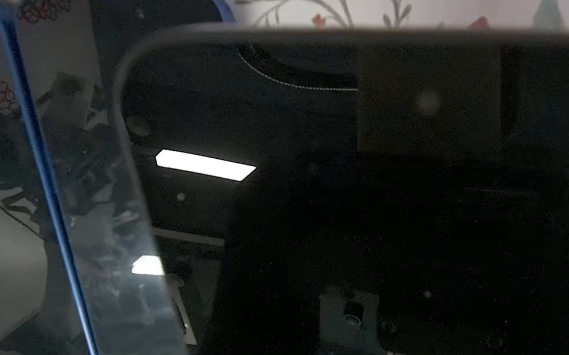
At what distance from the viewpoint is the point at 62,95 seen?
0.15 metres

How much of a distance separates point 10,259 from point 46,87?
0.07 m

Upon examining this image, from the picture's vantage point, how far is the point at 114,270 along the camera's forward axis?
0.544ft

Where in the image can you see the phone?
(383, 142)

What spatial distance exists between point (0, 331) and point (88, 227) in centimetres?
6.5

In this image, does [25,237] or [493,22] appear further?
[25,237]

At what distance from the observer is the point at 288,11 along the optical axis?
133 millimetres

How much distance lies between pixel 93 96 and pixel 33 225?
0.181 ft

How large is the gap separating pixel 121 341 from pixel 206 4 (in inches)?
5.03

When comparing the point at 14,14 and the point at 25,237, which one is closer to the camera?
the point at 14,14

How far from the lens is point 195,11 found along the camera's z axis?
0.13 m

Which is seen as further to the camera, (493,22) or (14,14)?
(14,14)

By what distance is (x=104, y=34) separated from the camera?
0.14 meters

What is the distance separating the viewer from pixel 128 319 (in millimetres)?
171

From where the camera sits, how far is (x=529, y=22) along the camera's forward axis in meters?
0.11

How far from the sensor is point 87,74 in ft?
0.48

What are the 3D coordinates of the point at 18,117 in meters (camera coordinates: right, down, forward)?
(-0.087, -0.019, 0.158)

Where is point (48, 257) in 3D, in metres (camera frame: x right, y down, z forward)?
(-0.086, 0.029, 0.172)
